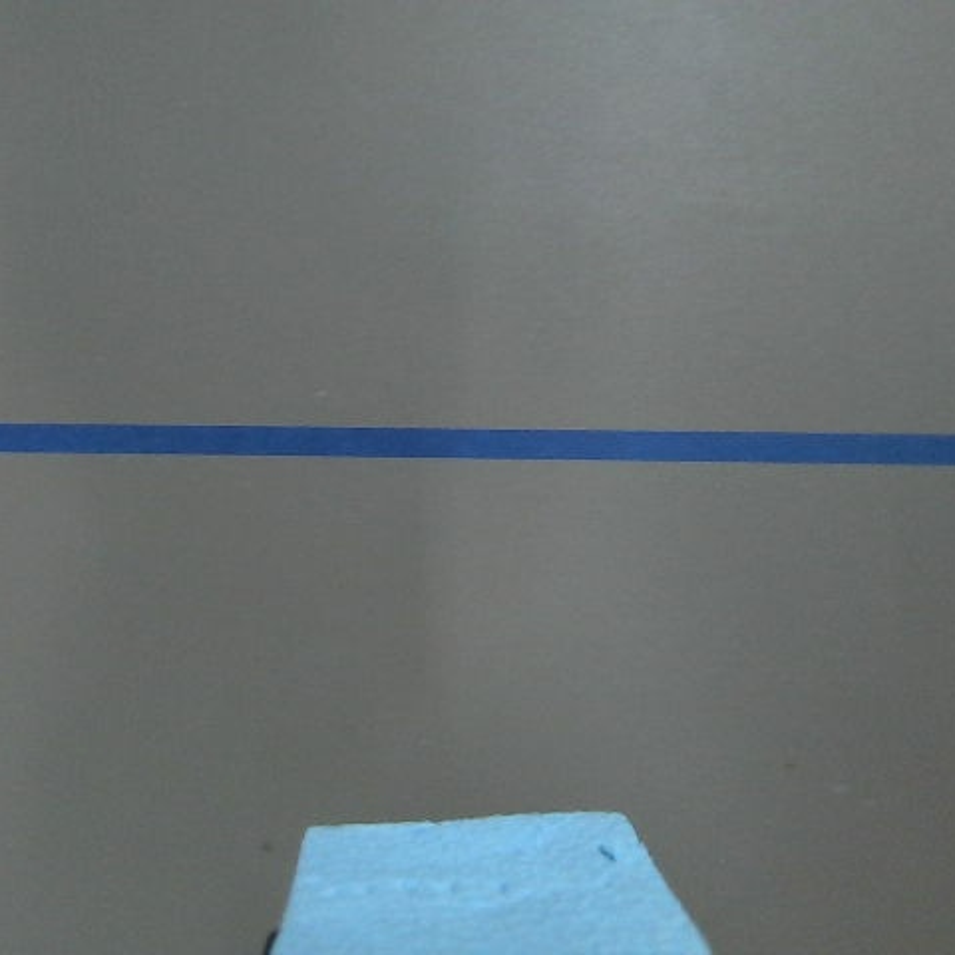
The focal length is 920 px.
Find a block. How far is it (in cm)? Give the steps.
Pixel: (484, 866)
Edges: (293, 883), (665, 883)
Apparent span = 665 - 293 = 372 px
True span ≈ 6.0 cm
Depth = focal length * true span / apparent span = 920 * 6.0 / 372 = 14.8 cm
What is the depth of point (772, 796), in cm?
29.7
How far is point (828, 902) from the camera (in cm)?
29.6
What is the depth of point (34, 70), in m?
0.32
